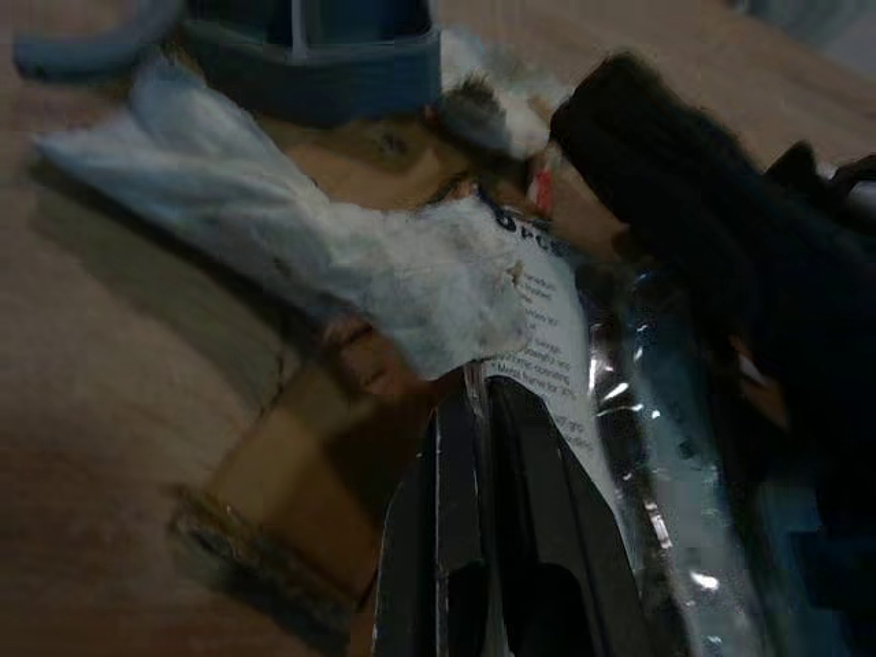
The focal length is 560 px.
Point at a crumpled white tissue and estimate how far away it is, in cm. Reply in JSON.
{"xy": [342, 260], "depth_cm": 11.3}
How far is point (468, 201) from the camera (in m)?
0.127
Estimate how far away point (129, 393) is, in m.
0.123
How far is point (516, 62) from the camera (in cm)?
23.1
